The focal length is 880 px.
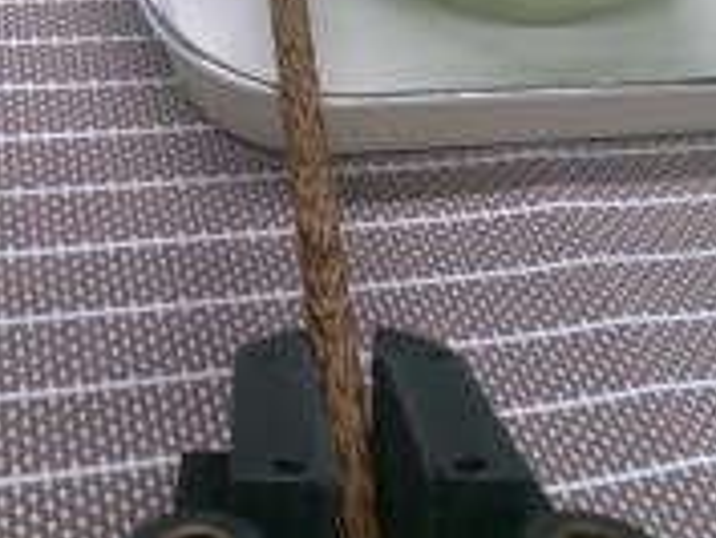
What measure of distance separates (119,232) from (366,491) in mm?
68

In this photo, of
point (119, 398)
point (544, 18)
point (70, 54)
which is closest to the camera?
point (119, 398)

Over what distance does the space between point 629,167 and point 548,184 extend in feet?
0.060

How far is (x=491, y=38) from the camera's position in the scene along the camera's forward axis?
18.5 cm

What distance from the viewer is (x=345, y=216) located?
0.151 metres

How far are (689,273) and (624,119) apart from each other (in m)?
0.030

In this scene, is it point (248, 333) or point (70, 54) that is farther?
point (70, 54)

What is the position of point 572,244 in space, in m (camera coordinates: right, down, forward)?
(0.036, -0.004, 0.157)

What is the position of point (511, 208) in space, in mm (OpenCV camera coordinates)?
(26, -10, 160)

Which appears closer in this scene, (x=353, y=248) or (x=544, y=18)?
(x=353, y=248)

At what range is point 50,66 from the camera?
159 millimetres

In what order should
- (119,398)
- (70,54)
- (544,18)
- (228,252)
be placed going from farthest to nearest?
(544,18), (70,54), (228,252), (119,398)

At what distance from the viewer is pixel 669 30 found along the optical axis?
200 millimetres

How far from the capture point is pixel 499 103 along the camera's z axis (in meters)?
0.153

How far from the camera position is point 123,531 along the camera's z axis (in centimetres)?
10.8

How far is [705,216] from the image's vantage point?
0.170 m

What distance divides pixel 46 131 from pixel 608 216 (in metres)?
0.100

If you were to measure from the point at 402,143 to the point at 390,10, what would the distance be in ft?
0.136

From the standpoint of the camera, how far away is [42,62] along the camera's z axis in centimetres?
15.9

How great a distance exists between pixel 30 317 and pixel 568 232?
0.301ft

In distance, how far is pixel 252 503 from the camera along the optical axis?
0.074m

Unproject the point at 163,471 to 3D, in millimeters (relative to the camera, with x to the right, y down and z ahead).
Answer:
(-26, 27, 114)

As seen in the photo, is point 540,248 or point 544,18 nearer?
point 540,248
